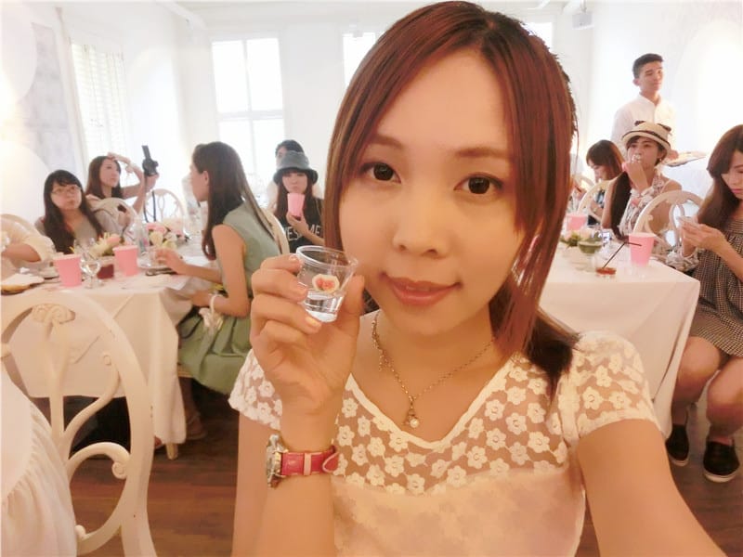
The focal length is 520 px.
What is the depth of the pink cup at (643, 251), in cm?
173.5
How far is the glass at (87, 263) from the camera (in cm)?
174.0
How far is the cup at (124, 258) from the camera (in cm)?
192.2
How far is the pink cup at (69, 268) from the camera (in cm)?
181.5
